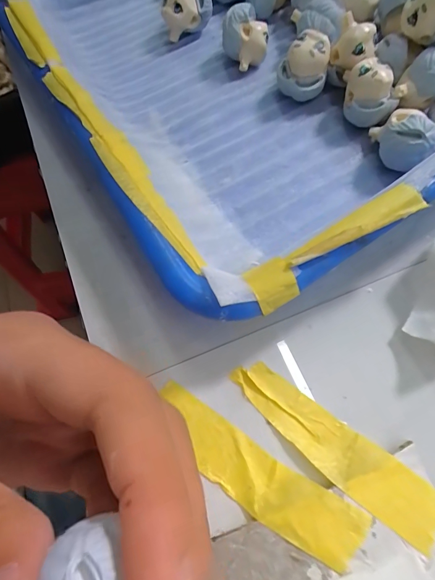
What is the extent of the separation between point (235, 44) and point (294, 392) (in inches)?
7.01

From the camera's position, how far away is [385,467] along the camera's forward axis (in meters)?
0.121

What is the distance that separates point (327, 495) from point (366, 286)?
0.271 feet

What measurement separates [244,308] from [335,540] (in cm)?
8.1

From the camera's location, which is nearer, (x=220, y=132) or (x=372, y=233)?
(x=372, y=233)

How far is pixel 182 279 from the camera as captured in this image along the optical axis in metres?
0.122

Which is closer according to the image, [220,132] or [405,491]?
[405,491]

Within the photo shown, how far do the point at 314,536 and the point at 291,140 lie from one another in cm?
16.9

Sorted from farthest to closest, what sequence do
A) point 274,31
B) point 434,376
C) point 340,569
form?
point 274,31 > point 434,376 > point 340,569

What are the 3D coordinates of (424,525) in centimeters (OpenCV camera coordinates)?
(6.9, 7.8, 11.5)

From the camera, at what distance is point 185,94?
0.622 feet

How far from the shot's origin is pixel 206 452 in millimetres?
128

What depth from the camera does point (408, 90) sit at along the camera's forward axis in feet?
0.528

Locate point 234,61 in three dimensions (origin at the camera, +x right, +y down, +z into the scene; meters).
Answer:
(0.009, -0.127, 0.193)

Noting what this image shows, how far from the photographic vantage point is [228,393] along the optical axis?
0.444 feet

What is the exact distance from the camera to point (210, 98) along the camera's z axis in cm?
18.5

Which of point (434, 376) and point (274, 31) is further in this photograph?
point (274, 31)

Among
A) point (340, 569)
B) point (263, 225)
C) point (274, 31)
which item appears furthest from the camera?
point (274, 31)

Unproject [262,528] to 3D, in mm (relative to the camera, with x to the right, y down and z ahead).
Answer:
(15, 80, 116)

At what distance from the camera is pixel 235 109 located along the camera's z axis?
0.598 ft

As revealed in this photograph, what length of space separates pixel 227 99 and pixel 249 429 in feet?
0.534

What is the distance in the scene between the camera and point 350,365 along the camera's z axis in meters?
0.139

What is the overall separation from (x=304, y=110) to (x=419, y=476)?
0.172 meters
